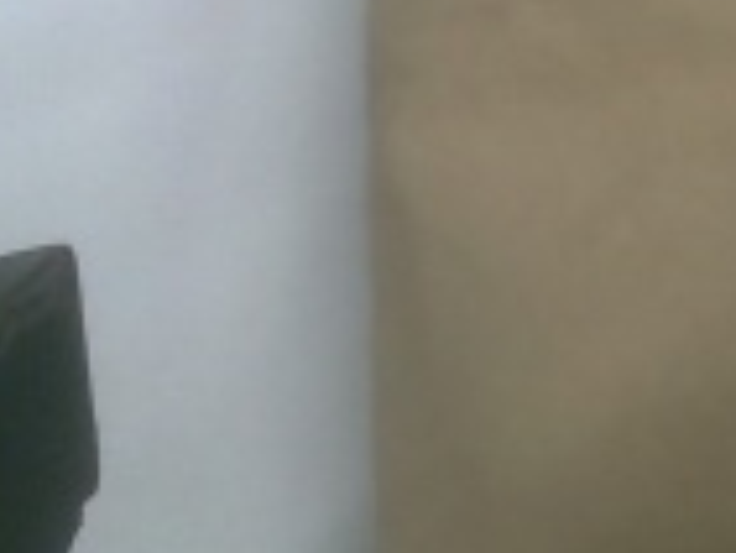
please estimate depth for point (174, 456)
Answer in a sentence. The camera is 171 mm from point (174, 456).
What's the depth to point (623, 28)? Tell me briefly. Roughly 195 mm.
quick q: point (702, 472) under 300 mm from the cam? Yep
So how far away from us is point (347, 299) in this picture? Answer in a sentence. The camera is 187 mm from point (347, 299).
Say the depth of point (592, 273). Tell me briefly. 179 mm from the camera.
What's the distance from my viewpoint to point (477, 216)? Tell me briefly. About 181 mm.
